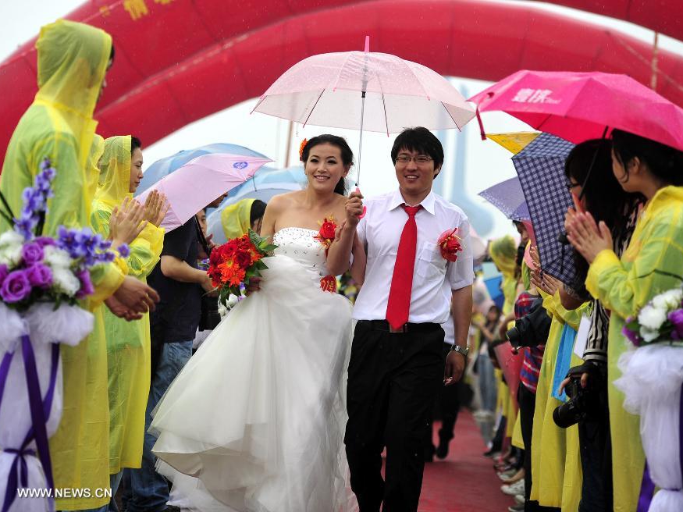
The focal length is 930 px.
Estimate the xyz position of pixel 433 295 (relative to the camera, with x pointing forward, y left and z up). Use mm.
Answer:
(4788, -477, -204)

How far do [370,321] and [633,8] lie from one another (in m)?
5.03

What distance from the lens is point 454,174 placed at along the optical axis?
1378 centimetres

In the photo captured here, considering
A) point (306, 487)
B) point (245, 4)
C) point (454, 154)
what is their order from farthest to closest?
point (454, 154)
point (245, 4)
point (306, 487)

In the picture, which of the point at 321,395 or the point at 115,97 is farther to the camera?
the point at 115,97

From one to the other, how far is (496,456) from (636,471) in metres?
6.50

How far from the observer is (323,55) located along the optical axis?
5.15 meters

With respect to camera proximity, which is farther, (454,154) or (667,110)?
(454,154)

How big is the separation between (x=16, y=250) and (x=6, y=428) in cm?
62

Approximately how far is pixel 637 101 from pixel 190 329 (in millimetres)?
3252

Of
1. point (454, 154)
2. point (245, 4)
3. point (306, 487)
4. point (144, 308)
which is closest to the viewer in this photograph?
point (144, 308)

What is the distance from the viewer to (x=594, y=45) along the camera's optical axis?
956 centimetres

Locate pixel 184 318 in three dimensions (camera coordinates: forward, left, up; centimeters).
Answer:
(573, 97, -39)

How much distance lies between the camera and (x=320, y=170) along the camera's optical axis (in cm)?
538

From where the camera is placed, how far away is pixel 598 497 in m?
3.91

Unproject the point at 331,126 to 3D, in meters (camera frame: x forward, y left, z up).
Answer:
(5.61, 0.06, 0.78)

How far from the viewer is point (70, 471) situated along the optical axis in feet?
11.5

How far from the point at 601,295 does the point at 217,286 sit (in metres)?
2.46

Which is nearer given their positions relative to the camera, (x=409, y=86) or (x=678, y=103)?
(x=409, y=86)

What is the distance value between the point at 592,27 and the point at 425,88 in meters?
5.67

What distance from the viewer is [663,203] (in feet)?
11.1

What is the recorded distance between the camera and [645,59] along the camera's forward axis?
31.2ft

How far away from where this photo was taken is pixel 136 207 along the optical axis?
13.0ft
